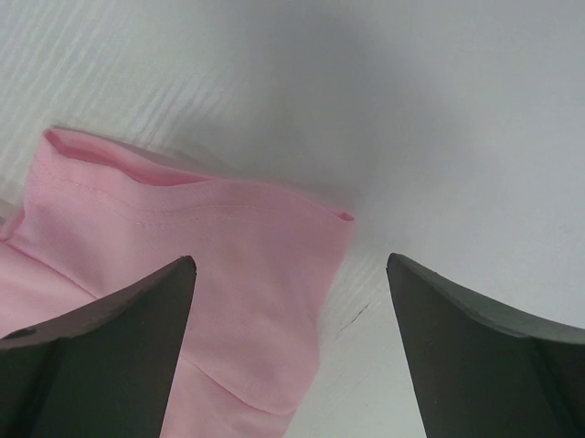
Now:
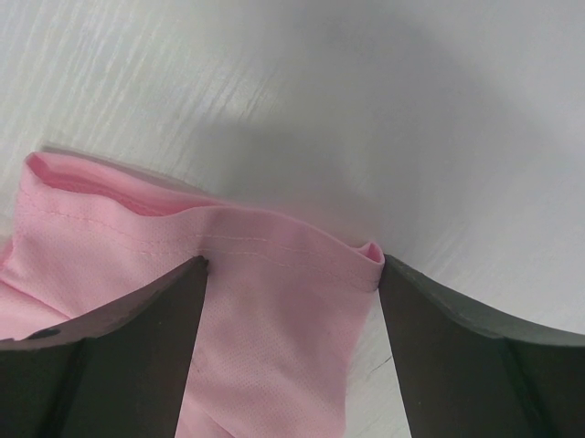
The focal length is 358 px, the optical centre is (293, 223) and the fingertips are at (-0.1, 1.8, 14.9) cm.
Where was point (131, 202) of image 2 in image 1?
[135, 173]
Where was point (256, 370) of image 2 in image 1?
[243, 319]
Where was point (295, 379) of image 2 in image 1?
[277, 324]
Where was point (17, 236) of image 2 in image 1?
[30, 205]
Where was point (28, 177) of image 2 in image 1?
[45, 148]
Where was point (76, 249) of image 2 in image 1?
[84, 217]
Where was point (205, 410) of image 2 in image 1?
[195, 363]
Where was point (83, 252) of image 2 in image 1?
[91, 220]
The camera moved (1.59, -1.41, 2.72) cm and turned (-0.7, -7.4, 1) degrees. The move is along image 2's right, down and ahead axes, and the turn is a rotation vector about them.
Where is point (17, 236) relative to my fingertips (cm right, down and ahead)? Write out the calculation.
In image 1: (30, 205)
Lens distortion: small
Corrected for the turn = (30, 205) rotated by (0.7, 7.4, -1) degrees = (95, 206)
Parallax in x = 95 − 17 = 78 px
Pixels from centre = 95 − 293 = -198 px
Depth = (focal length × move right − pixels from centre × move ahead) / parallax = (358 × 1.59 − (-198) × 2.72) / 78 = (569.22 − (-538.56)) / 78 = 1107.78 / 78 = 14.2 cm
Right of the camera ≈ -11.1 cm
Down from the camera ≈ 0.5 cm
From the fingertips = (right, down, depth) − fingertips = (-11.1, 0.5, 14.2) − (-0.1, 1.8, 14.9) = (-11.0, -1.3, -0.7) cm
Is that point where the fingertips would close? no
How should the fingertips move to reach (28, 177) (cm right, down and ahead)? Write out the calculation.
In image 1: (45, 148)
Lens distortion: small
Corrected for the turn = (45, 148) rotated by (0.7, 7.4, -1) degrees = (106, 153)
Parallax in x = 106 − 28 = 78 px
Pixels from centre = 106 − 293 = -187 px
Depth = (focal length × move right − pixels from centre × move ahead) / parallax = (358 × 1.59 − (-187) × 2.72) / 78 = (569.22 − (-508.64)) / 78 = 1077.86 / 78 = 13.8 cm
Right of the camera ≈ -10.4 cm
Down from the camera ≈ -1.8 cm
From the fingertips = (right, down, depth) − fingertips = (-10.4, -1.8, 13.8) − (-0.1, 1.8, 14.9) = (-10.3, -3.6, -1.1) cm
Is that point where the fingertips would close? no
